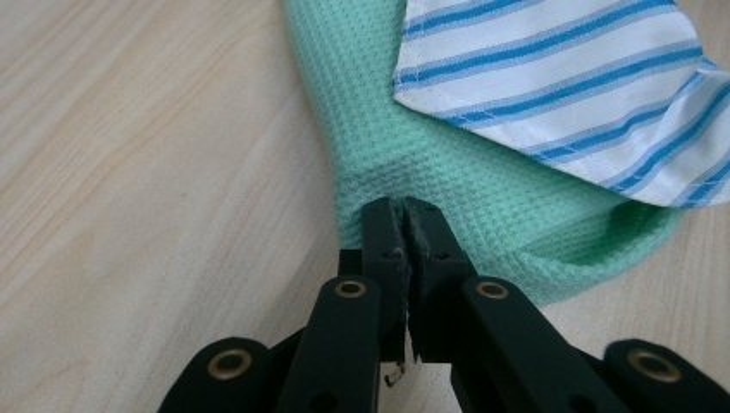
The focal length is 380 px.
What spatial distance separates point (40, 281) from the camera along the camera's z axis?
108 millimetres

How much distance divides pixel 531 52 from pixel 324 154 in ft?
0.226

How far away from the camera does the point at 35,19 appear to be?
0.133 m

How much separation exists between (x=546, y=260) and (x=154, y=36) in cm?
14.8

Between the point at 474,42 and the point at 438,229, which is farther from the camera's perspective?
the point at 474,42

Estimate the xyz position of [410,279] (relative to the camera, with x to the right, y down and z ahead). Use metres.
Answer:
(0.010, 0.016, 0.083)

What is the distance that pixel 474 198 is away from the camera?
98mm

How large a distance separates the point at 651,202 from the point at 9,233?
0.186 m

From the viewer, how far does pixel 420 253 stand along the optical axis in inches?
3.06

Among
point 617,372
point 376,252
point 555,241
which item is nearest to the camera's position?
point 617,372

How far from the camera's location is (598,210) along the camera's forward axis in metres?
0.101

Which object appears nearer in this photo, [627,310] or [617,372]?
[617,372]

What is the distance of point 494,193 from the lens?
9.8cm

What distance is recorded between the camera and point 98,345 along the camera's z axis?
0.341 ft

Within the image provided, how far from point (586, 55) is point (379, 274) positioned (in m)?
0.087

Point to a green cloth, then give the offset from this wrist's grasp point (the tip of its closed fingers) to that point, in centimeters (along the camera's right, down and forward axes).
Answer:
(448, 172), offset (1.2, -1.6, -1.6)

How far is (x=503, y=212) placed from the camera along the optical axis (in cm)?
9.7

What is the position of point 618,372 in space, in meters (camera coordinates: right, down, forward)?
(0.037, 0.024, 0.055)
